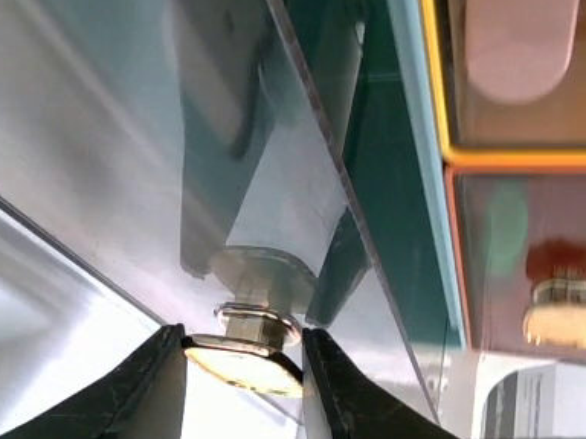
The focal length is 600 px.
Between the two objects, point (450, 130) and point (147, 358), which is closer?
point (147, 358)

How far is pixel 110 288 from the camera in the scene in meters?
0.158

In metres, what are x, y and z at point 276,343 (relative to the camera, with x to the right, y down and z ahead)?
(-0.004, 0.030, 0.140)

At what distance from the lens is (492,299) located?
23.5cm

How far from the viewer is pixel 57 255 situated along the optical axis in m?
0.140

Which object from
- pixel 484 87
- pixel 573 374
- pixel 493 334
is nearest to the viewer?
pixel 484 87

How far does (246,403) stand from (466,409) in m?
0.120

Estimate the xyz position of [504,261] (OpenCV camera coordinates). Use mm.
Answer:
(71, 15, 205)

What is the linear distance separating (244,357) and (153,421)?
4.1 centimetres

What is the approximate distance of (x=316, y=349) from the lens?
12.0 cm

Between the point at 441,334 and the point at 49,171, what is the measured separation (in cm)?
22.5

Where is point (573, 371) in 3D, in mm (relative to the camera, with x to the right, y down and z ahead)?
(196, 107, 418)

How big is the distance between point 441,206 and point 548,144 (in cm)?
4.0

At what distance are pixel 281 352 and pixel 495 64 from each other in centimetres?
7.8

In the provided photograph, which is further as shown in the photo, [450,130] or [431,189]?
[431,189]

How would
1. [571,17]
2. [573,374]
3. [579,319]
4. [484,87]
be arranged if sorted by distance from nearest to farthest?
[571,17], [484,87], [579,319], [573,374]

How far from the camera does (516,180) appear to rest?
0.162 metres

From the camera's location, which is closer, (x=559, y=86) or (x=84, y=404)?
(x=84, y=404)

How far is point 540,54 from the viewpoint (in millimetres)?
123

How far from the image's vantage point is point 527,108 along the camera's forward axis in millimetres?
138

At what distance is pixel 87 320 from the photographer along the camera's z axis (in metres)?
0.151

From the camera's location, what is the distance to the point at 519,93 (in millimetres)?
134

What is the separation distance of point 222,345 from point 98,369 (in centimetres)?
4.4
